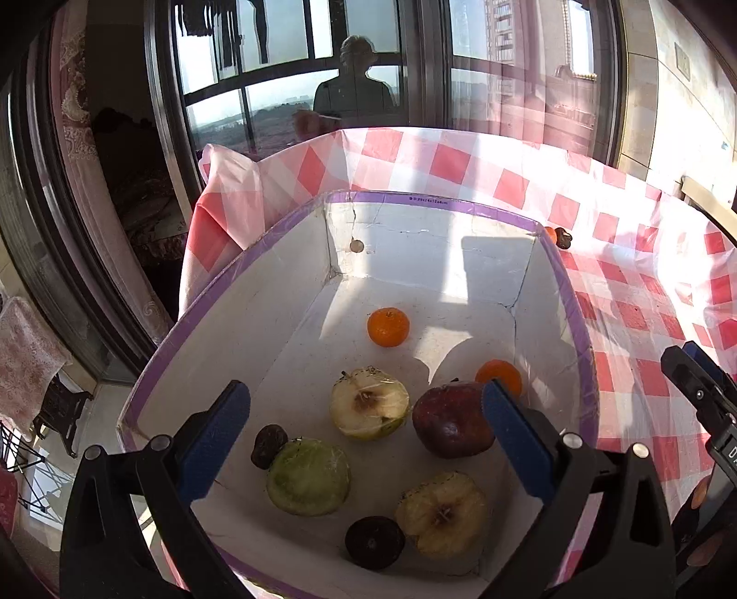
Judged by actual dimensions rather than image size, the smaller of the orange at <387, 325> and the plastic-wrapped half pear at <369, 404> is the orange.
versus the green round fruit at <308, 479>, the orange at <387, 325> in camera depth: farther
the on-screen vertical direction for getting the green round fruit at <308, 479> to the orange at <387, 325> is up
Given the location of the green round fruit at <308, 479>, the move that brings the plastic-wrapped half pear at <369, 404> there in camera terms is 4 cm to the left, 4 cm down and 5 cm back.
